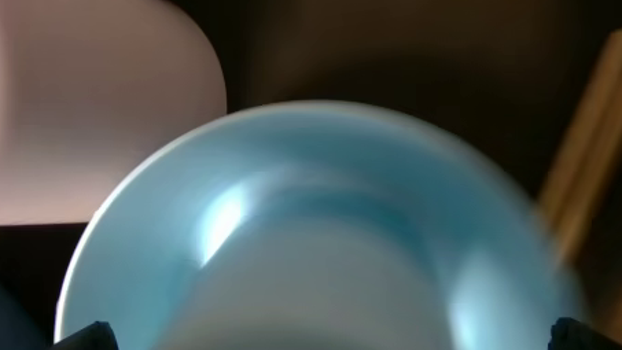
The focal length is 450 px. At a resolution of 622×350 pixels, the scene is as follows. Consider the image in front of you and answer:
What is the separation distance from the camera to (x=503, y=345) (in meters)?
0.102

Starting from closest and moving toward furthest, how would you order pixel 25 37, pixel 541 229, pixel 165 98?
pixel 25 37, pixel 165 98, pixel 541 229

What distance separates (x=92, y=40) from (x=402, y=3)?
95mm

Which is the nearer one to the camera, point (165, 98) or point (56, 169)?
point (56, 169)

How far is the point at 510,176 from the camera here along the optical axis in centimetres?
14.1

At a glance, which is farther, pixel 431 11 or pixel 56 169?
pixel 431 11

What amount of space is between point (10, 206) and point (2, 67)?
2.8 cm

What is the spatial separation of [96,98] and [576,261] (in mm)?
144

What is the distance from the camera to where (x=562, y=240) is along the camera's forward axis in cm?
13.6

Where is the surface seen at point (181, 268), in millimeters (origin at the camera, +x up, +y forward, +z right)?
(-26, 124, -36)

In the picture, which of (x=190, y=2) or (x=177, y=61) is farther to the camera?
(x=190, y=2)

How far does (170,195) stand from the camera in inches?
4.28

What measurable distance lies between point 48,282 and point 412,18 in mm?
157

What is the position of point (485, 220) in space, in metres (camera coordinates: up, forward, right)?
(-0.011, 0.101, 0.040)

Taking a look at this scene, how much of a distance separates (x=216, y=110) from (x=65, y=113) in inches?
2.56

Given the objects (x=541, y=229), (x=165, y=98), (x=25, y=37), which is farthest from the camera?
(x=541, y=229)

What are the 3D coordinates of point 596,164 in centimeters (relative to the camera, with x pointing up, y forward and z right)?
(0.3, 13.2, 8.7)

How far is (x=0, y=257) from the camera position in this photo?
164 millimetres

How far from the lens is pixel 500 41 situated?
14.1 centimetres

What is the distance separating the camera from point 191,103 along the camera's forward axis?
13.0 cm

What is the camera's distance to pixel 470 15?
14.2cm

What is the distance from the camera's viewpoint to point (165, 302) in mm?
124
